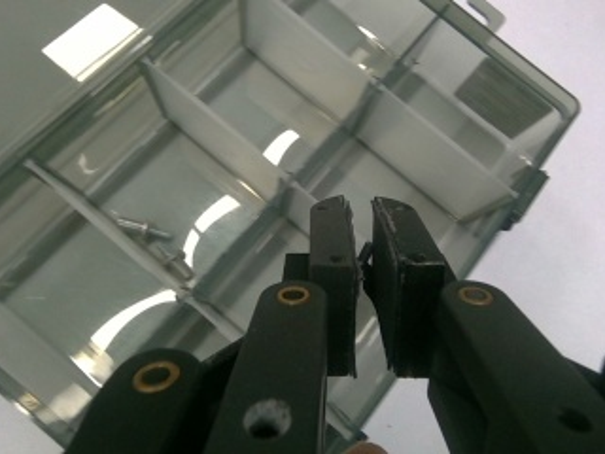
> What is the depth value of the spot at [534, 163]? Answer in a sentence.
In this image, the depth of the spot at [534, 163] is roughly 152 mm.
> Find the difference in distance from the camera, the spot at [511, 159] versus the spot at [303, 50]. Answer in a sentence.
In this image, the spot at [511, 159] is behind the spot at [303, 50] by roughly 30 mm.
> What's the camera's distance to the spot at [534, 341]? Answer in a sentence.
The estimated depth of the spot at [534, 341] from the camera is 60 mm.
> What's the range from the camera to the spot at [594, 226]? Answer in a sentence.
The estimated depth of the spot at [594, 226] from the camera is 191 mm.
> Compare the spot at [432, 275] with the spot at [17, 279]: which one is closer to the camera? Answer in a sentence.
Out of the spot at [432, 275] and the spot at [17, 279], closest to the camera is the spot at [432, 275].
